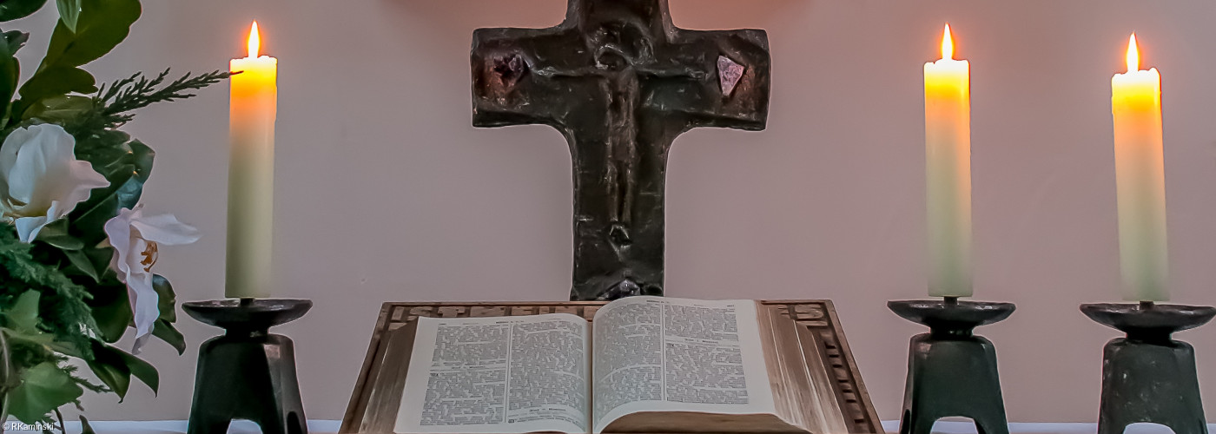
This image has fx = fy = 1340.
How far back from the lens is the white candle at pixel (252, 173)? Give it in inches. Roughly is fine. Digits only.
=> 64
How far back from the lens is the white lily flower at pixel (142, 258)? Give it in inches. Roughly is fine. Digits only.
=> 48
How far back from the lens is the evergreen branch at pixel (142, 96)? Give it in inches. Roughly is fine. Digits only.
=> 50
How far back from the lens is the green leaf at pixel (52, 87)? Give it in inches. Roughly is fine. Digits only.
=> 50
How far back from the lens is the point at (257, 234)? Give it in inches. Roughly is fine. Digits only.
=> 64
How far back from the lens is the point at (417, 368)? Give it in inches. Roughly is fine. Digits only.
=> 62
